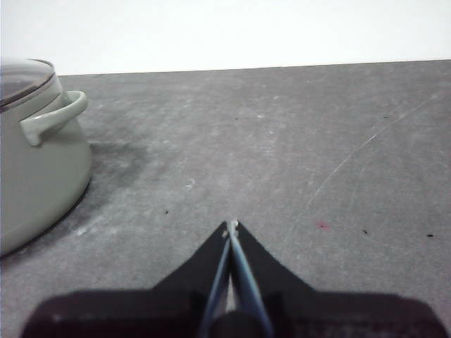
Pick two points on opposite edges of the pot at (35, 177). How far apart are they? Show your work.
Physical span ~ 18.6 cm
Opposite edges: (45, 60), (45, 230)
Apparent span = 230 - 60 = 170 px
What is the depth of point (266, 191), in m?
0.351
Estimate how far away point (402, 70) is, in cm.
63.3
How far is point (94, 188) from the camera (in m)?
0.391
